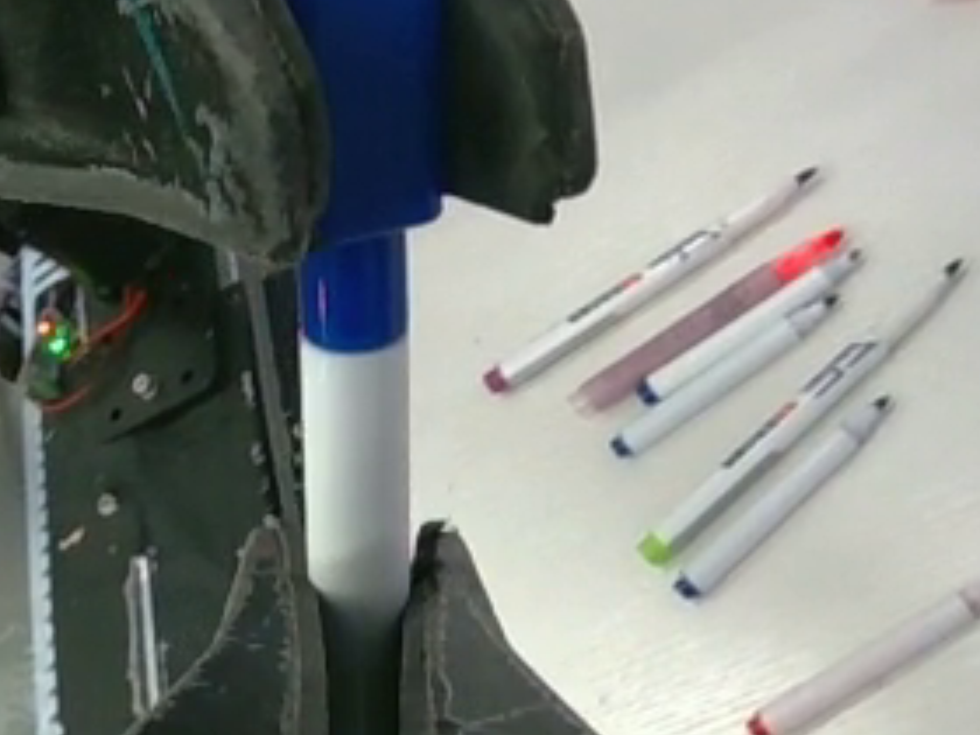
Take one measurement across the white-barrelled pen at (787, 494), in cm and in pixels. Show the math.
Real size ≈ 8.7 cm
Opposite edges: (679, 592), (890, 402)
Size in pixels = √((890 - 679)² + (592 - 402)²) = 284 px
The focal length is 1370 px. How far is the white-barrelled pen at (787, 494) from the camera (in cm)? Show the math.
Depth = focal length · real size / size in pixels = 1370 · 8.7 / 284 = 42.0 cm
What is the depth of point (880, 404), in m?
0.418
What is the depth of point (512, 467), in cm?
48.6
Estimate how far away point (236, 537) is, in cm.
54.1
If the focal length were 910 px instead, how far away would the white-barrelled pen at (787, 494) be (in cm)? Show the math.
Depth = focal length · real size / size in pixels = 910 · 8.7 / 284 = 27.9 cm
